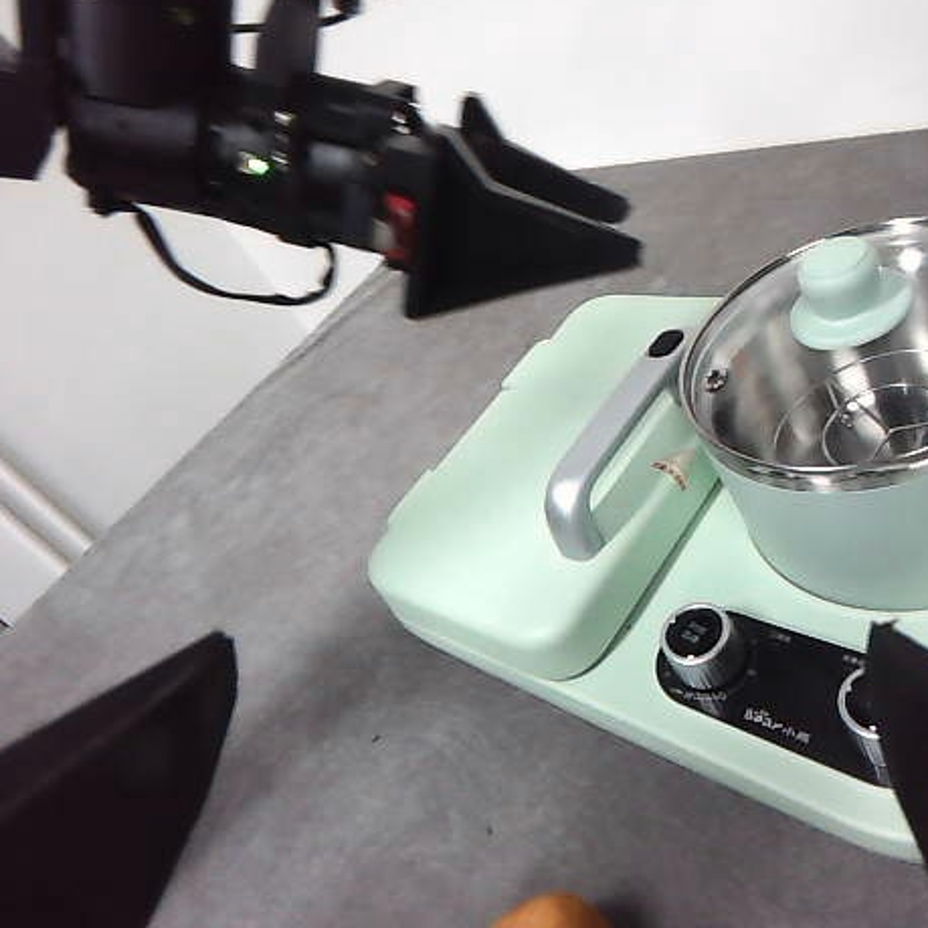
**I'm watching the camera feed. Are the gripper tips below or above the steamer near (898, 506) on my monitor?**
below

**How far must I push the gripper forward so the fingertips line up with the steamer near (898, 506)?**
~8.0 inches

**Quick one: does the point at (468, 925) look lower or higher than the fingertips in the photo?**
lower

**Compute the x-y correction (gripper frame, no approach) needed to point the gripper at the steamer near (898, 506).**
5.1 inches right; 2.9 inches down

